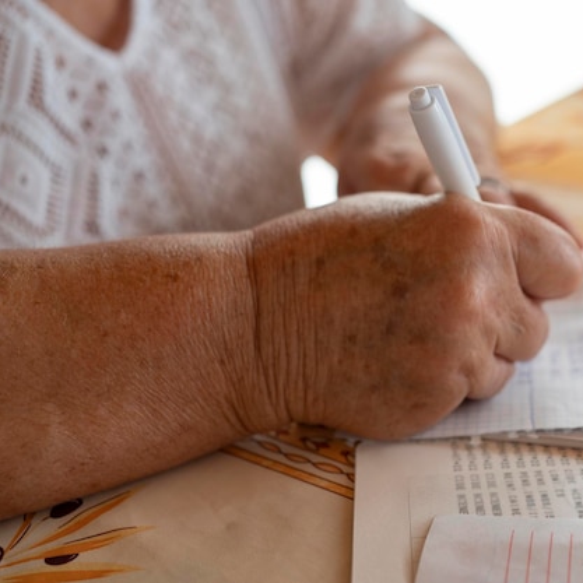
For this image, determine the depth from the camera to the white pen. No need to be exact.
42 centimeters.
